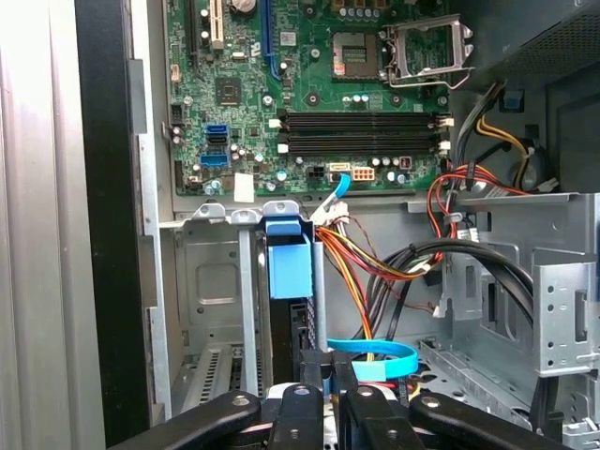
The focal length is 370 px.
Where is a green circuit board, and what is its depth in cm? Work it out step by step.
Pixel: (221, 86)
Edge pixels: (170, 97), (446, 97)
Size in pixels = 446 - 170 = 276 px
Real size ≈ 24.6 cm
Depth = focal length · real size / size in pixels = 370 · 24.6 / 276 = 33.0 cm
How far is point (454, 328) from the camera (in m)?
0.348
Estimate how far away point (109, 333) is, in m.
0.157
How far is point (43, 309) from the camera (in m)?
0.322
